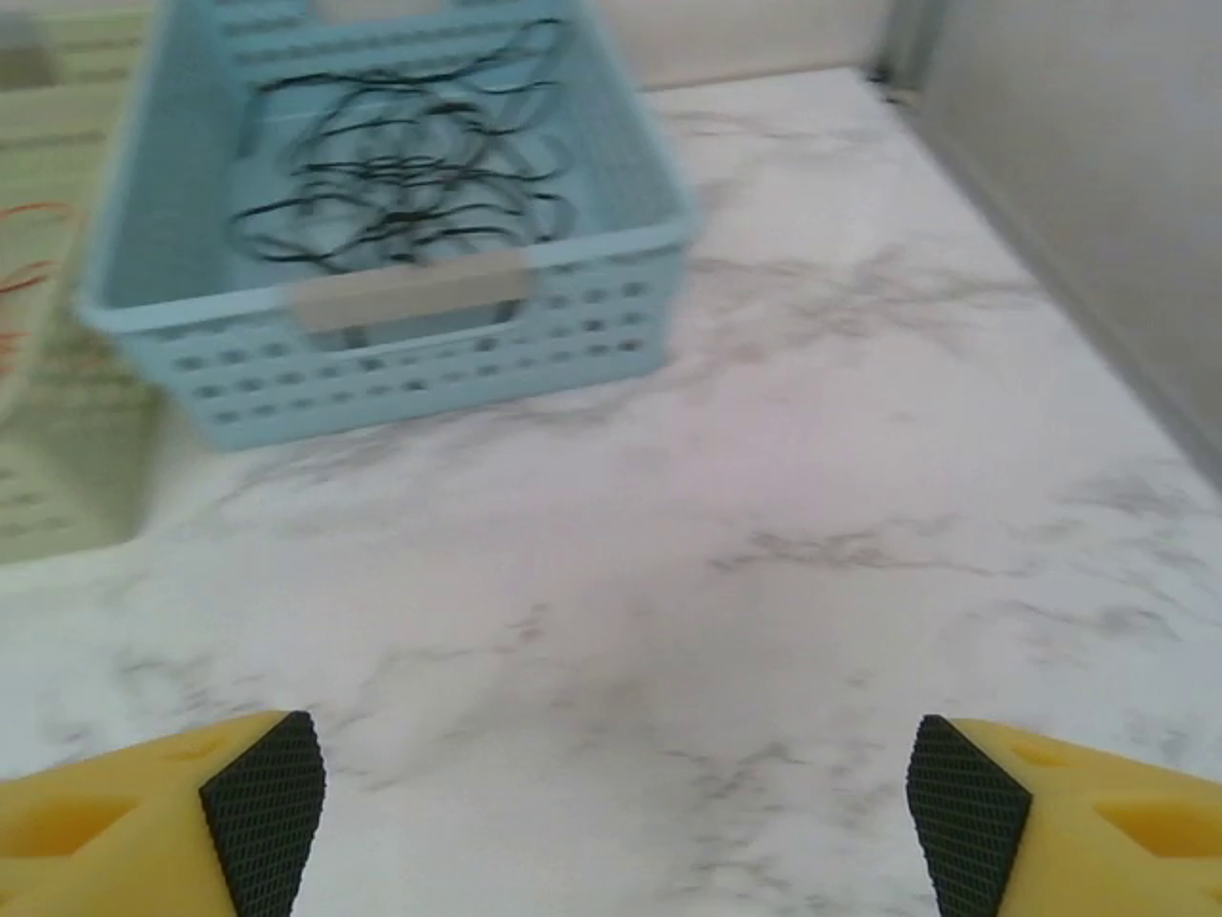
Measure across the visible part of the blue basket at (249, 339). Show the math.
True span ≈ 21.2 cm
Edges: (98, 224), (694, 224)
Apparent span = 694 − 98 = 596 px
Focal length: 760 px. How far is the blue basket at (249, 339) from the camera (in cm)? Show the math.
Depth = focal length × true span / apparent span = 760 × 21.2 / 596 = 27.0 cm
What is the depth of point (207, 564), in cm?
28.0
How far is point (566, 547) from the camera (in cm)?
28.2
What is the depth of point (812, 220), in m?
0.400
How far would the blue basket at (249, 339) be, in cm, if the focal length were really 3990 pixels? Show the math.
Depth = focal length × true span / apparent span = 3990 × 21.2 / 596 = 141.9 cm
